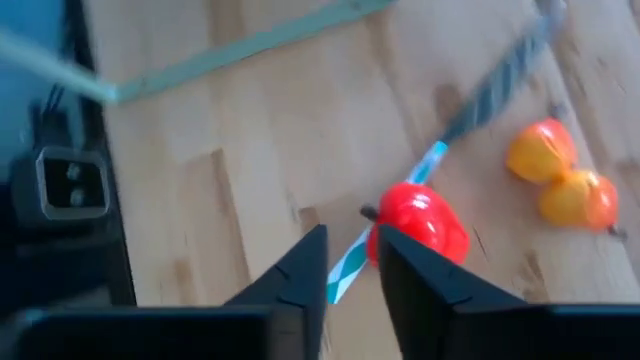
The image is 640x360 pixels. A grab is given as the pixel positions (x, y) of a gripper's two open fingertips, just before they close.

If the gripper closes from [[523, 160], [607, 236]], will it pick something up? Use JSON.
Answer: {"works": false, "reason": "finger_hits_object"}

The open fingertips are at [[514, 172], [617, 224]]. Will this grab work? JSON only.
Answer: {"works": false, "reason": "finger_hits_object"}

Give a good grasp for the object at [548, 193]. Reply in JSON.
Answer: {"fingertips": [[513, 200], [587, 157]]}

